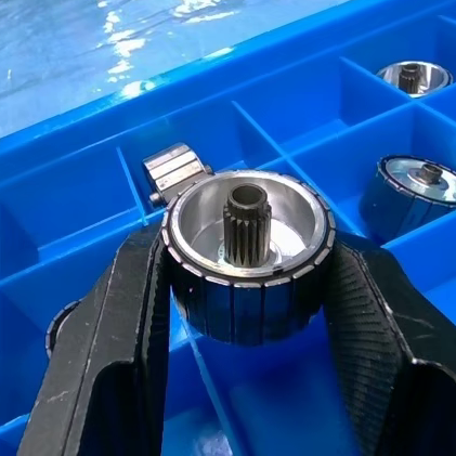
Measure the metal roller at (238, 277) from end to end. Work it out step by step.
True size ≈ 3.8 cm
Edges: (225, 340), (260, 172)
Size in the image = √((260 - 225)² + (340 - 172)²) = 172 px
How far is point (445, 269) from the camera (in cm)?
13.5
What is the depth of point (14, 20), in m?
0.508
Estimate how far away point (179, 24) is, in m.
0.370
